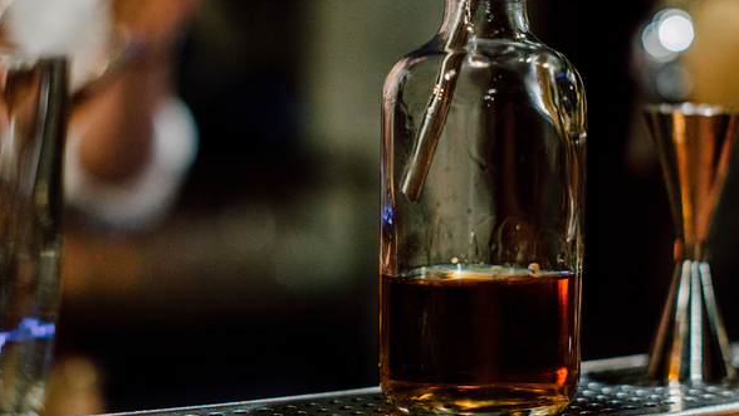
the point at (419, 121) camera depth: 22 in
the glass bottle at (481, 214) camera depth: 22 in
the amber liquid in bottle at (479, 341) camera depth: 22 in
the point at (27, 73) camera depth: 21 in
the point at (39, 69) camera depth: 21 in
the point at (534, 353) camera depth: 22 in
